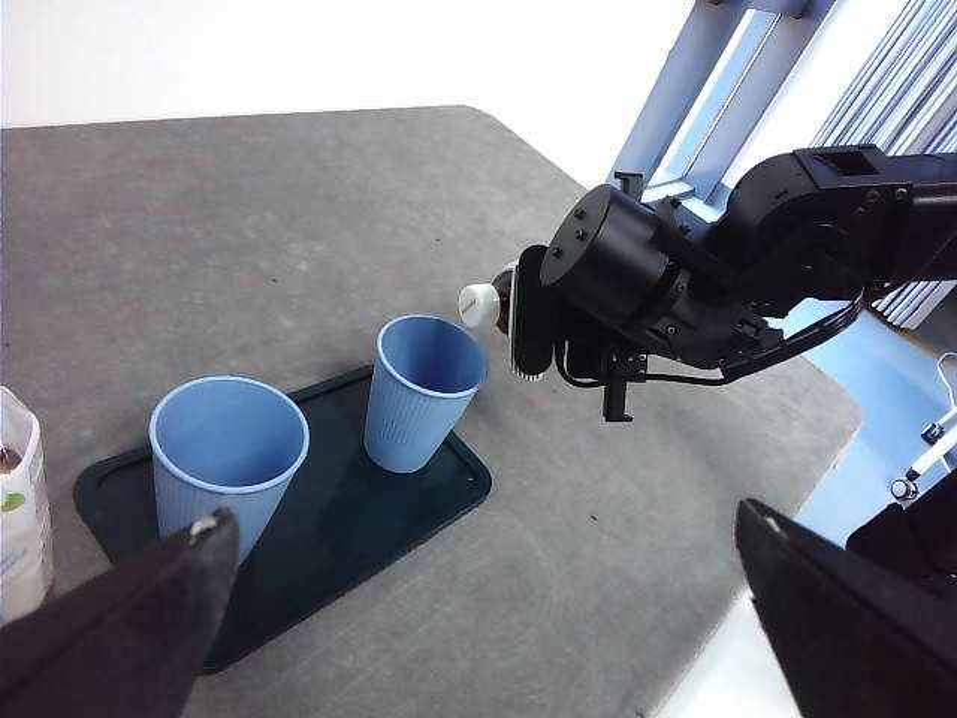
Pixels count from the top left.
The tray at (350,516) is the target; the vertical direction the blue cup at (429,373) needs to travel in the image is down.
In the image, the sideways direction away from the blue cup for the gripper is right.
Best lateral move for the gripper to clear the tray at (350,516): right.
